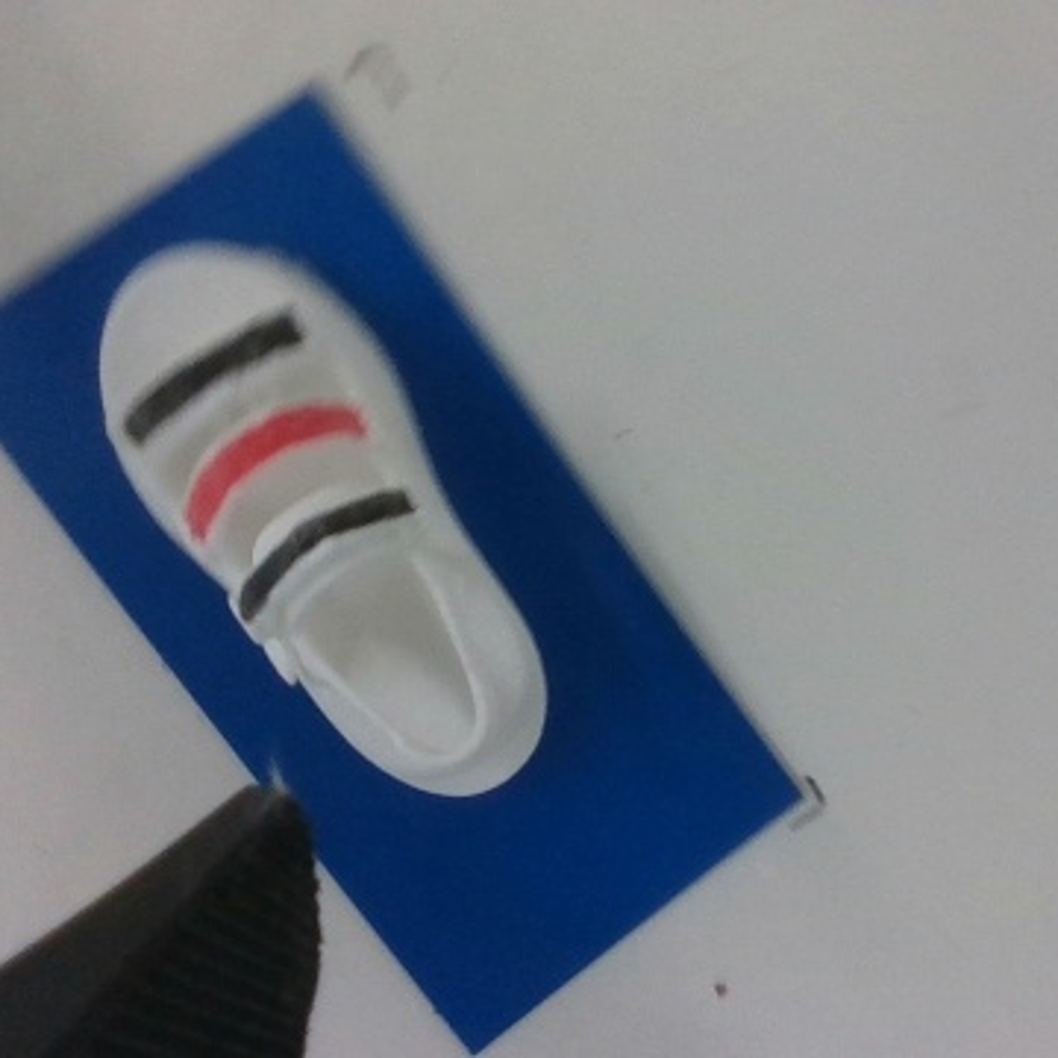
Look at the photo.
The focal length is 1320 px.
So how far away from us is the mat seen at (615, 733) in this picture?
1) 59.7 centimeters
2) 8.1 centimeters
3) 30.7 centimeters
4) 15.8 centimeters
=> 3)
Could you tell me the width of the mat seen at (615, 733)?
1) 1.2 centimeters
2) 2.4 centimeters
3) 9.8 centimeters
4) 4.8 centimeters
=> 3)
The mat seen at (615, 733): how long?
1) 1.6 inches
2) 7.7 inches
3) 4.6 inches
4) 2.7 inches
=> 2)
